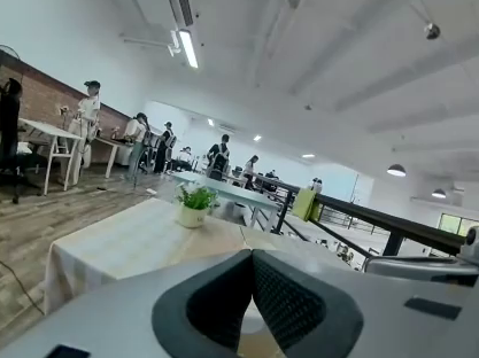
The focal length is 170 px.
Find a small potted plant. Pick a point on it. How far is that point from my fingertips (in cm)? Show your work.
Where the fingertips would meet: at (257, 249), depth ≈ 11.0 cm
Small potted plant: at (195, 203), depth ≈ 64.6 cm
Forward = object depth − fingertip depth = 64.6 − 11.0 = 53.6 cm
Right of the fingertips ≈ -19.9 cm
Down from the fingertips ≈ 7.9 cm
Total distance = √(forward² + right² + down²) = √(53.6² + (-19.9)² + 7.9²) = 57.7 cm
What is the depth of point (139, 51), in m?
3.140
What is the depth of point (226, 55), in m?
3.543
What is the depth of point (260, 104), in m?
4.503
